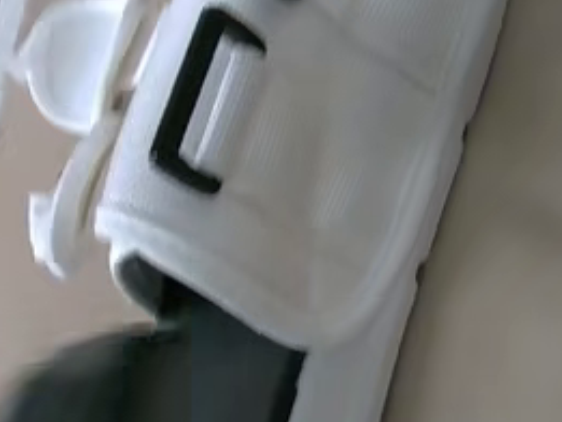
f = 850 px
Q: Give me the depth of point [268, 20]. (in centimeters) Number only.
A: 17.5
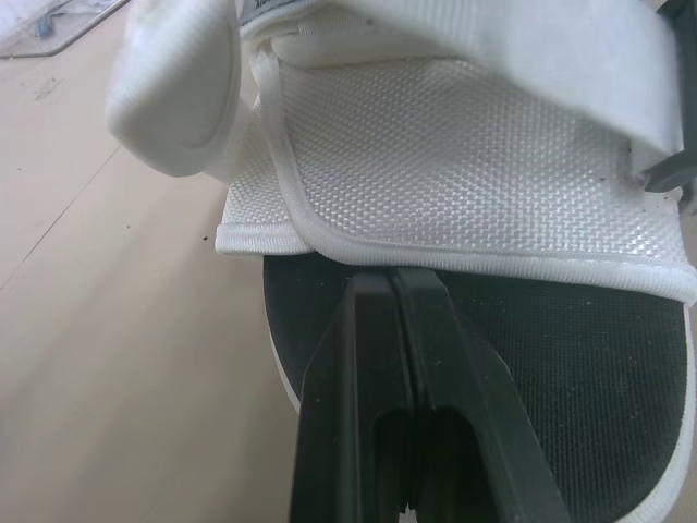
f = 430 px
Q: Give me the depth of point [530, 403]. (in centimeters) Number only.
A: 8.0
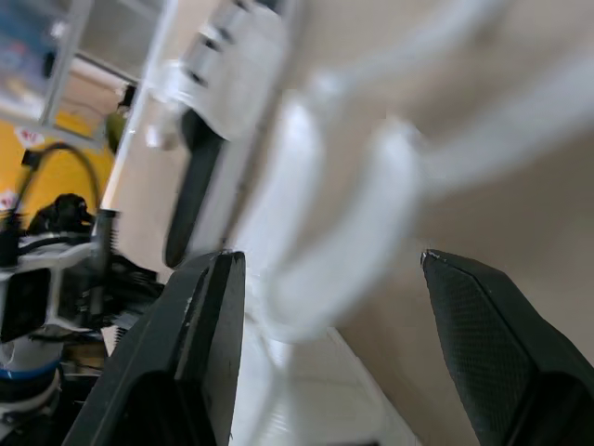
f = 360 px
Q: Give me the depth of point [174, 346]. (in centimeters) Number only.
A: 5.8
